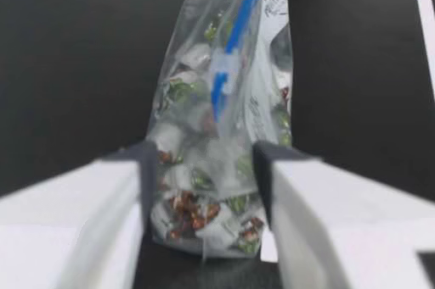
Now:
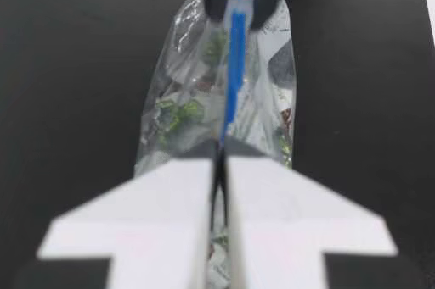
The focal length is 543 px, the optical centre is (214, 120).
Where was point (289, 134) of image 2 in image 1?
[287, 110]
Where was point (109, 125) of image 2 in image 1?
[121, 105]
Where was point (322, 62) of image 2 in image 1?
[318, 48]
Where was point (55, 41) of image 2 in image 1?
[70, 29]
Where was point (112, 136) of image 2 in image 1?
[125, 114]
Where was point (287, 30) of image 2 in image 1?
[286, 14]
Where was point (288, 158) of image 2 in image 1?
[288, 132]
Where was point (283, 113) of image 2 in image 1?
[282, 91]
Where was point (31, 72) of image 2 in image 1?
[48, 57]
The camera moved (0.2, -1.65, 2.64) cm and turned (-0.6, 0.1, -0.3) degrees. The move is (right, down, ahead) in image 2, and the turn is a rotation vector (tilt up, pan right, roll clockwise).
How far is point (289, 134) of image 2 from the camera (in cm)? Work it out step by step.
Match in image 1: (287, 110)
Lens distortion: small
Corrected for the turn = (287, 110) rotated by (0.6, -0.1, 0.3) degrees = (286, 105)
Shift in y = 105 - 134 = -29 px
Pixels from centre = 105 - 120 = -15 px
Depth = (focal length * move down - pixels from centre * move ahead) / shift = (543 * (-1.65) - (-15) * 2.64) / (-29) = (-895.95 - (-39.6)) / (-29) = -856.35 / (-29) = 29.5 cm
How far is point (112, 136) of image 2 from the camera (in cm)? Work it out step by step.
Match in image 1: (125, 114)
Lens distortion: small
Corrected for the turn = (125, 114) rotated by (0.6, -0.1, 0.3) degrees = (124, 108)
Shift in y = 108 - 136 = -28 px
Pixels from centre = 108 - 120 = -12 px
Depth = (focal length * move down - pixels from centre * move ahead) / shift = (543 * (-1.65) - (-12) * 2.64) / (-28) = (-895.95 - (-31.68)) / (-28) = -864.27 / (-28) = 30.9 cm
